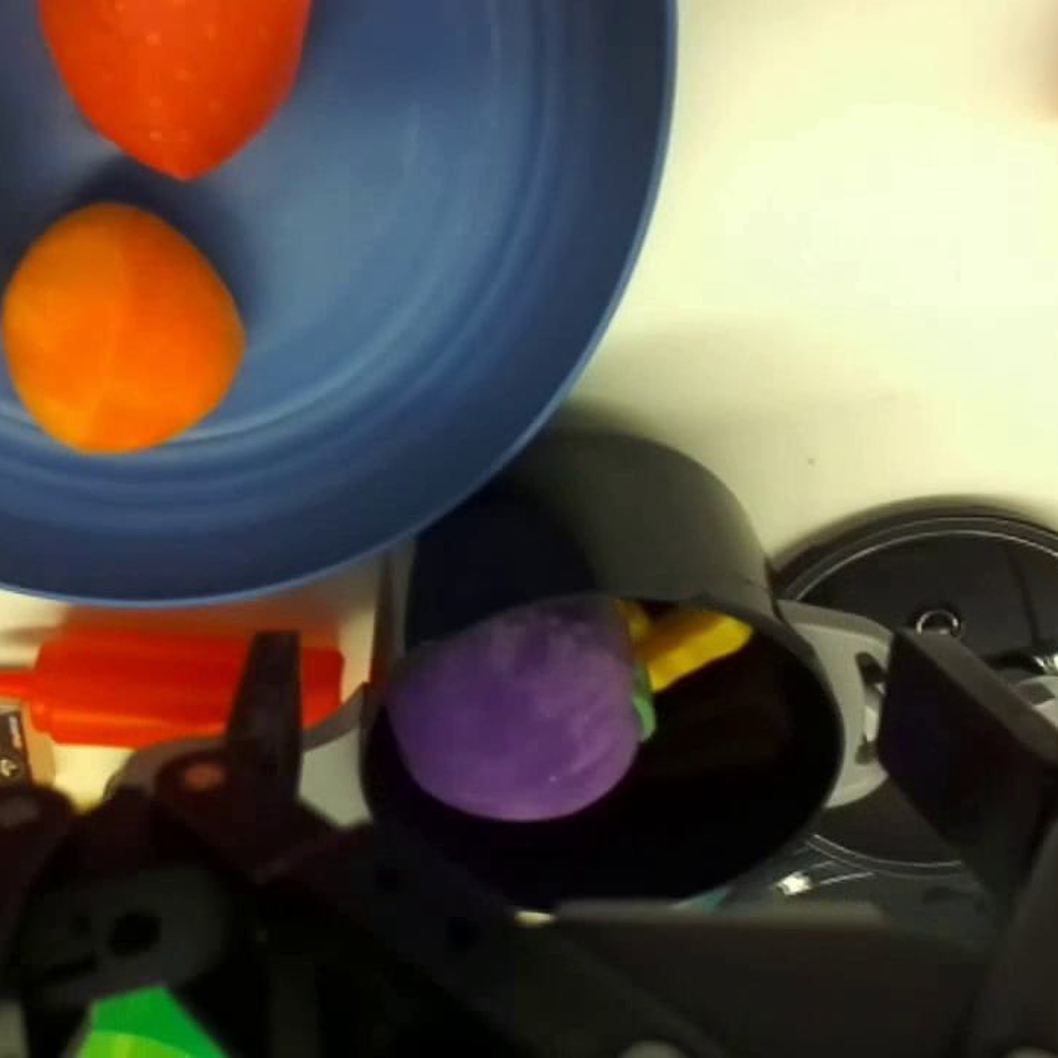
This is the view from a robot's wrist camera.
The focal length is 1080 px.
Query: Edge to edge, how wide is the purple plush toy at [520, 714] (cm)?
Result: 6.2 centimetres.
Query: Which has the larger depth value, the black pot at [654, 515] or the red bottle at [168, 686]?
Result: The red bottle.
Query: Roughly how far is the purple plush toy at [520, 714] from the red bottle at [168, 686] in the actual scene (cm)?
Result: 12.2 centimetres.
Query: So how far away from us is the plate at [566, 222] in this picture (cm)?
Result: 25.3 centimetres.
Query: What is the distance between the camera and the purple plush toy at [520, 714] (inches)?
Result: 10.0 inches.
